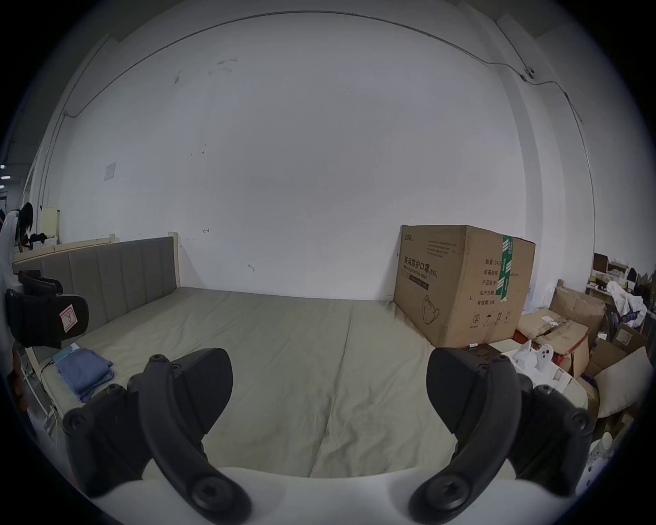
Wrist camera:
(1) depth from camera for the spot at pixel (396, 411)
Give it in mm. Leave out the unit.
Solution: 366
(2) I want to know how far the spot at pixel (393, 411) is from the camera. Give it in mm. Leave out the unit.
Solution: 370
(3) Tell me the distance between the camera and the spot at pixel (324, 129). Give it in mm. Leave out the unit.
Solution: 1005
